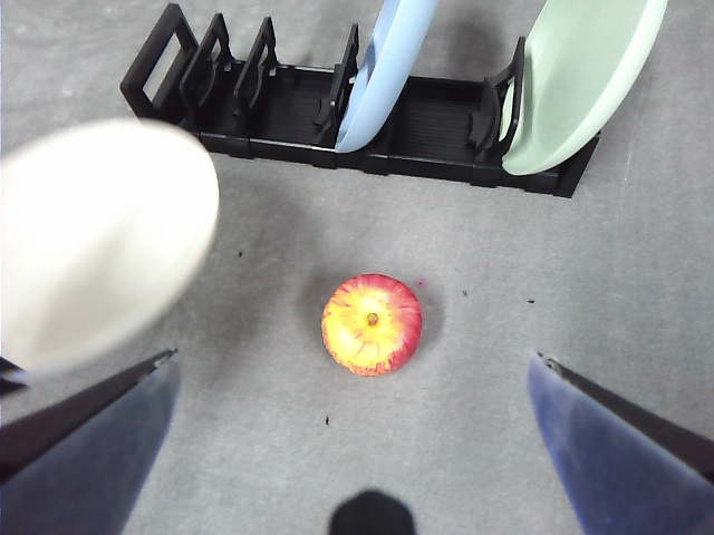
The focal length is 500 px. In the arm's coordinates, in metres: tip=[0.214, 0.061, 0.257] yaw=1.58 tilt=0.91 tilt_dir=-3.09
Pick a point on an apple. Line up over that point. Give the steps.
Apple: at (373, 323)
Where the gripper would land: (378, 490)
Offset right in the image ≈ -0.002 m
Offset up in the image ≈ 0.096 m
Image right, in the arm's axes = (cos(yaw), sin(yaw)) = (cos(1.58), sin(1.58)) = (-0.009, 1.000)
Image up, in the arm's axes = (-sin(yaw), cos(yaw)) = (-1.000, -0.009)
Move = offset right · image right + offset up · image up = -0.002 · (-0.009, 1.000) + 0.096 · (-1.000, -0.009) = (-0.096, -0.003) m
New position = tip + move = (0.214, 0.061) + (-0.096, -0.003) = (0.118, 0.058) m
Length of the move = √((-0.096)² + (-0.003)²) = 0.096 m
Already lined up (within 0.02 m)? 0.096 ≥ 0.02, so no
